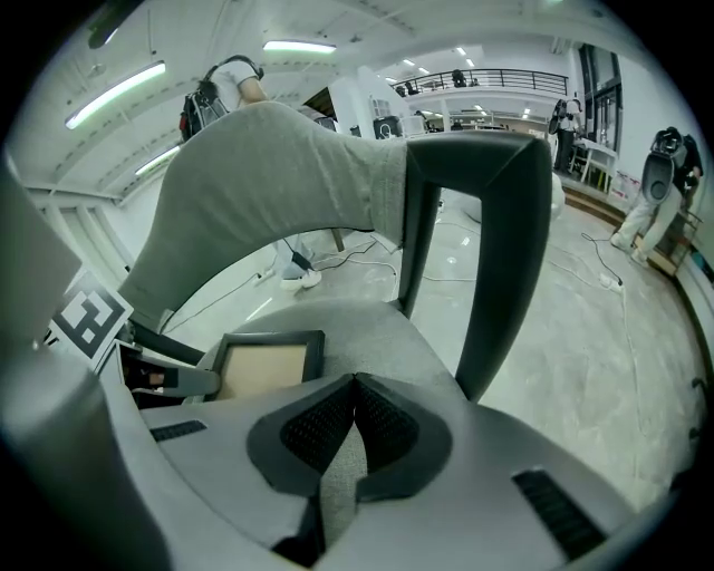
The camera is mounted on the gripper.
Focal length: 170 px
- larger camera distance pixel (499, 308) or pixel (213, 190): pixel (213, 190)
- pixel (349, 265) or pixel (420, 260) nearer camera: pixel (420, 260)
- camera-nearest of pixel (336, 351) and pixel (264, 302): pixel (336, 351)
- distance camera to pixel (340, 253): 48.6 inches
